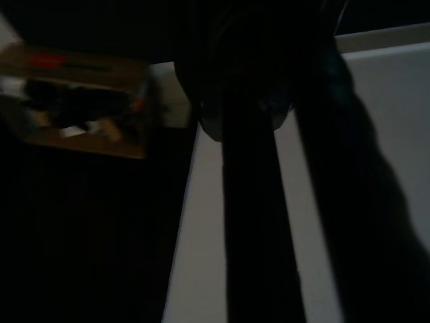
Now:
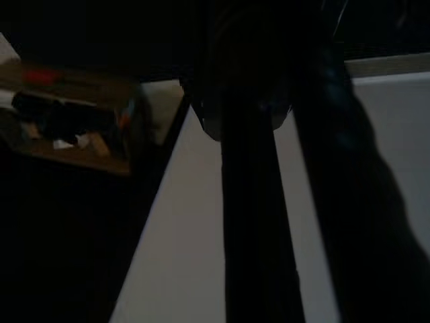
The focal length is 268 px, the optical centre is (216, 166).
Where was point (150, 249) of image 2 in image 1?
[194, 225]
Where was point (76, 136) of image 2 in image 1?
[87, 122]
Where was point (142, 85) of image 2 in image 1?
[153, 66]
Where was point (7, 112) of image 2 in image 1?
[15, 100]
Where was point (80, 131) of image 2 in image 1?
[93, 117]
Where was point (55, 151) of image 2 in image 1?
[64, 139]
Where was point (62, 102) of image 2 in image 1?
[73, 87]
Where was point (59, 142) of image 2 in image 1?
[69, 130]
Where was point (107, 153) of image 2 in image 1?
[118, 138]
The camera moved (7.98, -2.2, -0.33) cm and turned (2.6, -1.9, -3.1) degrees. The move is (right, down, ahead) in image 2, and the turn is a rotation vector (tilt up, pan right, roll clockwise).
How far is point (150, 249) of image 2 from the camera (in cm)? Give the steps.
Match in image 1: (194, 225)
Lens distortion: small
With the camera's turn undone = (194, 225) rotated by (-2.6, 1.9, 3.1) degrees = (199, 237)
Shift in x = 199 − 150 = 49 px
Pixels from centre = 199 − 216 = -17 px
Depth = (focal length × move right − pixels from centre × move ahead) ÷ shift = (268 × 7.98 − (-17) × (-0.33)) ÷ 49 = (2138.64 − 5.61) ÷ 49 = 2133.03 ÷ 49 = 43.5 cm
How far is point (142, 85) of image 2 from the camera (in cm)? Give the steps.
Match in image 1: (153, 66)
Lens distortion: small
With the camera's turn undone = (153, 66) rotated by (-2.6, 1.9, 3.1) degrees = (168, 77)
Shift in x = 168 − 142 = 26 px
Pixels from centre = 168 − 216 = -48 px
Depth = (focal length × move right − pixels from centre × move ahead) ÷ shift = (268 × 7.98 − (-48) × (-0.33)) ÷ 26 = (2138.64 − 15.84) ÷ 26 = 2122.8 ÷ 26 = 81.6 cm
